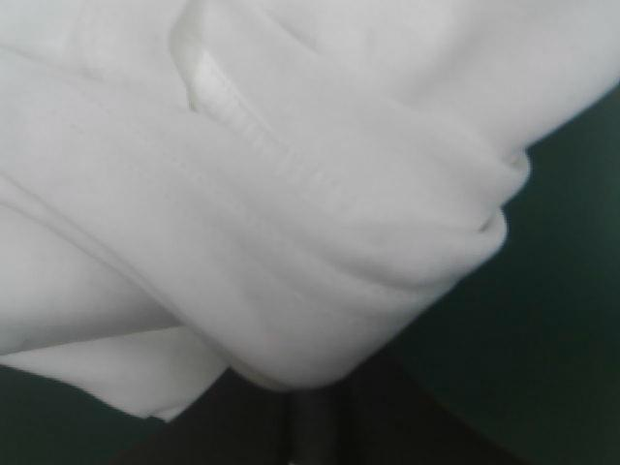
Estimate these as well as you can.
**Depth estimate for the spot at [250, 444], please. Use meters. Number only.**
0.063

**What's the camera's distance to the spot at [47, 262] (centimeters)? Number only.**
10.2

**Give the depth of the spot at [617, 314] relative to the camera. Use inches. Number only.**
3.8

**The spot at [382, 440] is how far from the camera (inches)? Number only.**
2.6

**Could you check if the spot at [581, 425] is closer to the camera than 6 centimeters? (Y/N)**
N.

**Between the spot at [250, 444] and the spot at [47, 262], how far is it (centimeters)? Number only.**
6.4

